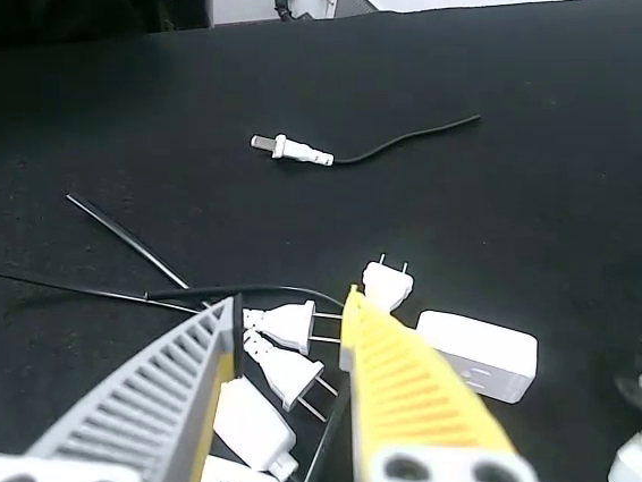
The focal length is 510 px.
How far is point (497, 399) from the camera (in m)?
0.24
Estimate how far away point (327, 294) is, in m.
0.27
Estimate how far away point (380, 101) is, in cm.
38.9
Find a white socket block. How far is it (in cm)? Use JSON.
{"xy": [491, 356], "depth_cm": 21.9}
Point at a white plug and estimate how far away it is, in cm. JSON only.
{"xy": [247, 423], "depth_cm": 20.5}
